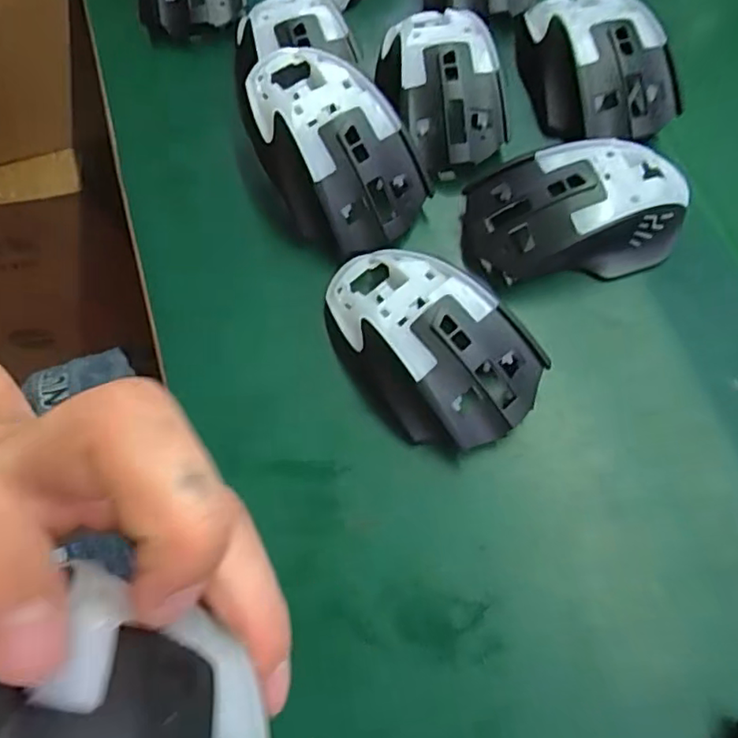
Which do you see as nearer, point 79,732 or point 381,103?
point 79,732

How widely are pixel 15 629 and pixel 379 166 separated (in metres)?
0.26

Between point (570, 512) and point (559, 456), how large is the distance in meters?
0.03

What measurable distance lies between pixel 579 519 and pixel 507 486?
0.113 ft

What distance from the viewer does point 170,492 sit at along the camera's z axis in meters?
0.12

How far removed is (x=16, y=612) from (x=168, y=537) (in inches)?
1.22

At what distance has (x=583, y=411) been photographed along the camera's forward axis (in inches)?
11.38

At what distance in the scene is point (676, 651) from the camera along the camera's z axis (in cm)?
24.9

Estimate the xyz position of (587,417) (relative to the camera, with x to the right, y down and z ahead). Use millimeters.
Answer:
(105, 23, 288)

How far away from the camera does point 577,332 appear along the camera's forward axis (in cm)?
29.9

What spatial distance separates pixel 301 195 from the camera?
12.20 inches

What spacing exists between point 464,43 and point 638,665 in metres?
0.31

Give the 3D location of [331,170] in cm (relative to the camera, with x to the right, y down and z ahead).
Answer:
(-1.9, -9.8, 29.7)

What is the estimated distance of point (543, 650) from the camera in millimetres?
253

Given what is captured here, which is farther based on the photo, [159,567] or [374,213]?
[374,213]

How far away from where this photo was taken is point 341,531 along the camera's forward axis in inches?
10.84

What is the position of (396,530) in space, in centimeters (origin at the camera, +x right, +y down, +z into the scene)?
(1.2, 7.4, 27.5)

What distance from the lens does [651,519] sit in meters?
0.27

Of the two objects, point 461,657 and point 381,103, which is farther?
point 381,103

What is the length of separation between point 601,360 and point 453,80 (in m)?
0.17

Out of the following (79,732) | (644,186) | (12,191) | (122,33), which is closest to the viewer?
(79,732)

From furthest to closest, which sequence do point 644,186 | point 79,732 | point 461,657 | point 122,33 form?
point 122,33, point 644,186, point 461,657, point 79,732

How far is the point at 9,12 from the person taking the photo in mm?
471
